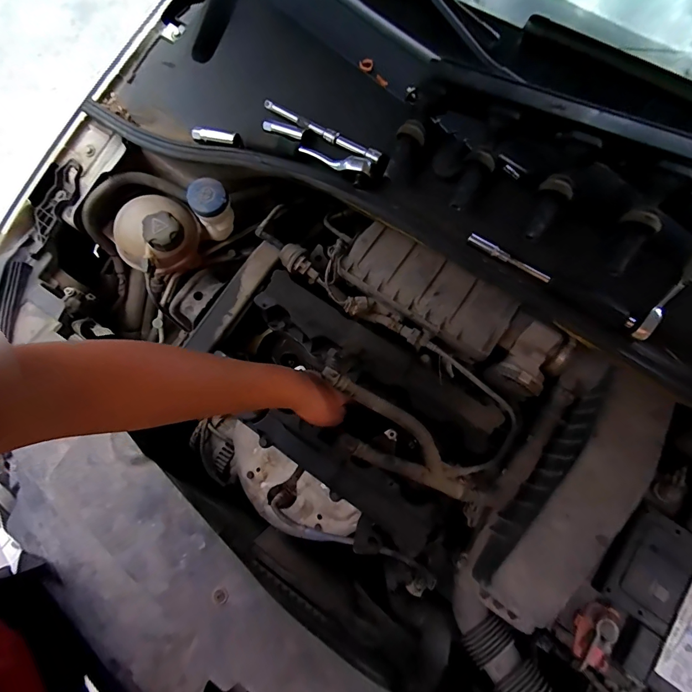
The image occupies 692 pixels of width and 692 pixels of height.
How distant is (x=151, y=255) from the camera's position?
59.1 cm

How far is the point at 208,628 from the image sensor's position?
47.0 centimetres

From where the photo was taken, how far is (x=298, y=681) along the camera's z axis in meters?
0.432

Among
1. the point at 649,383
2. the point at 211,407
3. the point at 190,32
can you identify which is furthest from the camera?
the point at 190,32

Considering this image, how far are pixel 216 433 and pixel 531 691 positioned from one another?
2.002 ft

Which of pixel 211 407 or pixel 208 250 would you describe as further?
pixel 208 250

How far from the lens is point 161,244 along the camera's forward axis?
0.566m

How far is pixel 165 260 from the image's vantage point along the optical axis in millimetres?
611

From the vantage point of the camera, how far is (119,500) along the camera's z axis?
19.51 inches

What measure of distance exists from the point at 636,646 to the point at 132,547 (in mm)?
614

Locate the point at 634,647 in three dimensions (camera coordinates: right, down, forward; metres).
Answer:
(0.332, 0.347, 0.434)

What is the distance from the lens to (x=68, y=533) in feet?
1.671

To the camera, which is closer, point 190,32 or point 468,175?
point 468,175

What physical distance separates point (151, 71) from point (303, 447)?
61.8cm

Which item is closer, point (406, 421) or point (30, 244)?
point (406, 421)

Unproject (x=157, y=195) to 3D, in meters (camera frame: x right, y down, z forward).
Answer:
(-0.305, -0.244, 0.610)

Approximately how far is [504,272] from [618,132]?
159 millimetres

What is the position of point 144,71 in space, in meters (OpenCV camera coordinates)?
(-0.314, -0.429, 0.588)

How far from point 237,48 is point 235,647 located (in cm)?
78.6

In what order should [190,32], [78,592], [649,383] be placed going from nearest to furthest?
1. [649,383]
2. [78,592]
3. [190,32]

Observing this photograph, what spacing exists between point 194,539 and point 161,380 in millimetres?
248

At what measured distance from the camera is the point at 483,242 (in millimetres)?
422

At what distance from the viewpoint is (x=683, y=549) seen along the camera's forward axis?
1.482 ft
